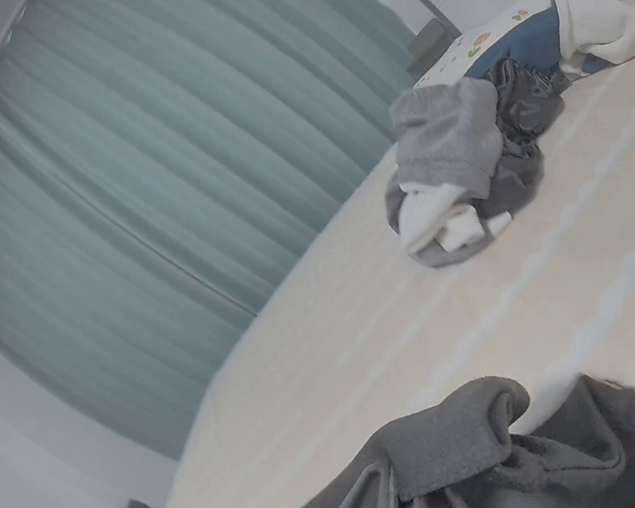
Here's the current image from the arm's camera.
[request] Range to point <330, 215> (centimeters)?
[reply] about 155.9 cm
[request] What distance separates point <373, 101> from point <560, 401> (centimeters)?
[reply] about 155.3 cm
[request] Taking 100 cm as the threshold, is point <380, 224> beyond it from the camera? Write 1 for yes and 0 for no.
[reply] 0
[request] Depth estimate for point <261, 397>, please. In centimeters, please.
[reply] about 55.5 cm
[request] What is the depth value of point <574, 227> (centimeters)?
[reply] about 17.0 cm
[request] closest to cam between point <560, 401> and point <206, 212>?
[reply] point <560, 401>
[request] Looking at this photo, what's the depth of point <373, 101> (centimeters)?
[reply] about 140.7 cm
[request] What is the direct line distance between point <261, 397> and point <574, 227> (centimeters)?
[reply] about 58.4 cm
